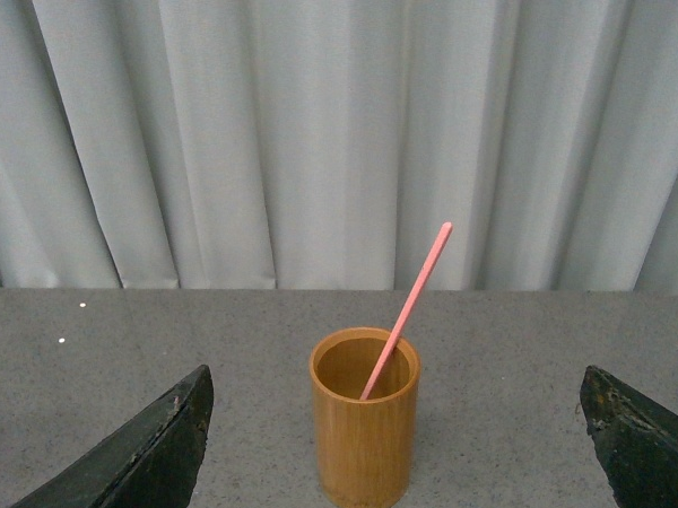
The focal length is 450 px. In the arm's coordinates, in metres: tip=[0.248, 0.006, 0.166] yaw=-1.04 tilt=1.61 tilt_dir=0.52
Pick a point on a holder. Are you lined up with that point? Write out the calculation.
Holder: pixel (364, 453)
Spot straight below the gripper: below the picture
Error right in the picture ≈ -0.003 m
Error up in the picture ≈ 0.145 m
Picture right, in the arm's axes = (cos(yaw), sin(yaw)) = (cos(-1.04), sin(-1.04)) = (0.506, -0.862)
Picture up, in the arm's axes = (-sin(yaw), cos(yaw)) = (0.862, 0.506)
Move = error right × picture right + error up × picture up = -0.003 × (0.506, -0.862) + 0.145 × (0.862, 0.506) = (0.123, 0.076) m
New position = tip + move = (0.248, 0.006) + (0.123, 0.076) = (0.371, 0.082) m
Length of the move = √(0.123² + 0.076²) = 0.145 m
Lined up (within 0.02 m)? 0.145 ≥ 0.02, so no
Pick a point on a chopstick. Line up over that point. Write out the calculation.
Chopstick: pixel (407, 311)
Spot straight below the gripper: below the picture
Error right in the picture ≈ 0.031 m
Error up in the picture ≈ 0.208 m
Picture right, in the arm's axes = (cos(yaw), sin(yaw)) = (cos(-1.04), sin(-1.04)) = (0.506, -0.862)
Picture up, in the arm's axes = (-sin(yaw), cos(yaw)) = (0.862, 0.506)
Move = error right × picture right + error up × picture up = 0.031 × (0.506, -0.862) + 0.208 × (0.862, 0.506) = (0.195, 0.079) m
New position = tip + move = (0.248, 0.006) + (0.195, 0.079) = (0.443, 0.085) m
Length of the move = √(0.195² + 0.079²) = 0.210 m
Lined up before the move (within 0.02 m)? 0.210 ≥ 0.02, so no
